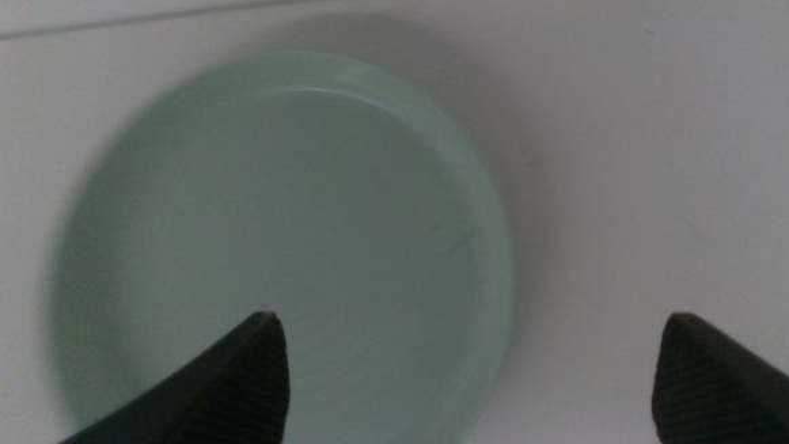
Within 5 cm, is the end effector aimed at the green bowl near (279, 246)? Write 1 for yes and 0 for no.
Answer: 0
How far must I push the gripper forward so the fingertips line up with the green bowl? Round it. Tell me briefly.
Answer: Something like 14 cm.
